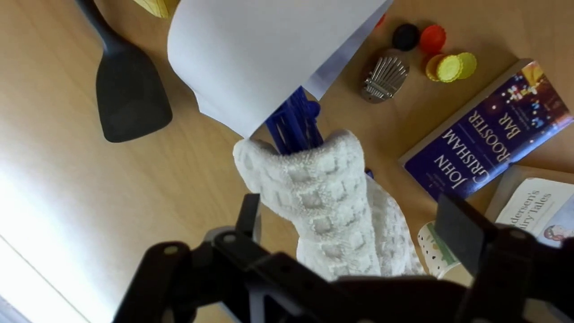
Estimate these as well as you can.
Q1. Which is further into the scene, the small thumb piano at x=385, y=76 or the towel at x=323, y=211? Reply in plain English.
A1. Of the small thumb piano at x=385, y=76 and the towel at x=323, y=211, the one sitting further away is the small thumb piano.

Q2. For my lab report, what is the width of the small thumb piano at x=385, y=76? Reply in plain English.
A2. A gripper closing on the small thumb piano at x=385, y=76 needs an opening of about 4.1 centimetres.

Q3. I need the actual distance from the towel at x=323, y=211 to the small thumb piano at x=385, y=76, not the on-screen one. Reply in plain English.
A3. The distance from the towel at x=323, y=211 to the small thumb piano at x=385, y=76 is 24.8 centimetres.

